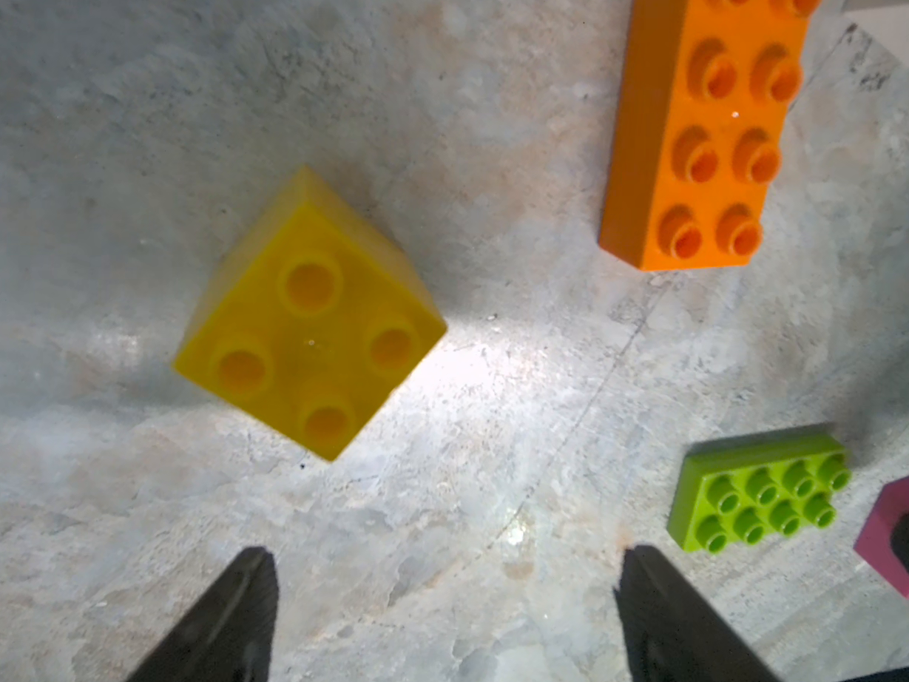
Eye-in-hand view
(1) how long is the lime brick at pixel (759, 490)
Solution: 65 mm
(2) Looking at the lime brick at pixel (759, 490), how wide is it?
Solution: 33 mm
